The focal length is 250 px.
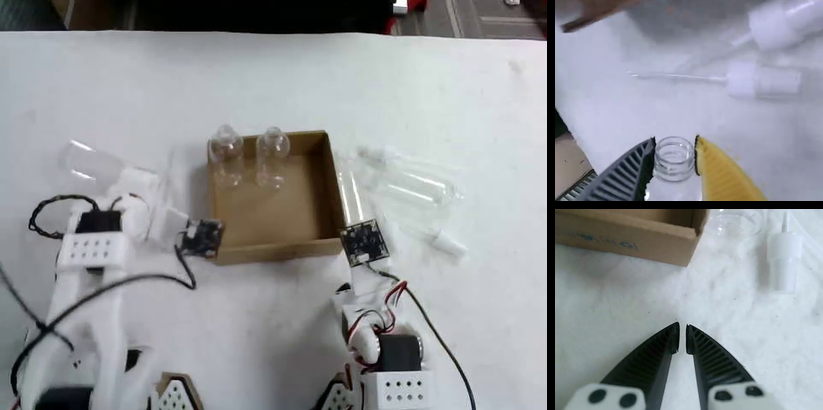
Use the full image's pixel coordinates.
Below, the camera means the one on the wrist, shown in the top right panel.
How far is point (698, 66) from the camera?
0.590 ft

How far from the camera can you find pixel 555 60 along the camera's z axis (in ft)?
1.013

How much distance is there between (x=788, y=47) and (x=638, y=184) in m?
0.105

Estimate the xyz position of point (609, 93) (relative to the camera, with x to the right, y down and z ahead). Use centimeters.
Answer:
(-8.5, -0.7, 26.6)

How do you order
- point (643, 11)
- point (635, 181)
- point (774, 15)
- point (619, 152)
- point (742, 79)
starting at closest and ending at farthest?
point (635, 181), point (774, 15), point (742, 79), point (643, 11), point (619, 152)

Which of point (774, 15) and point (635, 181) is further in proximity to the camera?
point (774, 15)

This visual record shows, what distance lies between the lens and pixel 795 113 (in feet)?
0.509

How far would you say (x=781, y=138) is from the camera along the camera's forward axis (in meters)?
0.168

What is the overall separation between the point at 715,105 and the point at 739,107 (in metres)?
0.020

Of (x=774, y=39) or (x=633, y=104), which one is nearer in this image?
(x=774, y=39)

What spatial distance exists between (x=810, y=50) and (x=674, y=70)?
0.097 m

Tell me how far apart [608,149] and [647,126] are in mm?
115

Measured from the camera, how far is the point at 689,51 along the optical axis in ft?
0.585

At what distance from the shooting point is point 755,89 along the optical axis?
0.149 m

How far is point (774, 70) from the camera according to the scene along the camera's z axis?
0.144m

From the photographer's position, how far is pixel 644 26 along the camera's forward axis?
192 millimetres

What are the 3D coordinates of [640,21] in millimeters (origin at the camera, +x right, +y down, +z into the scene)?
(-38, -60, 192)
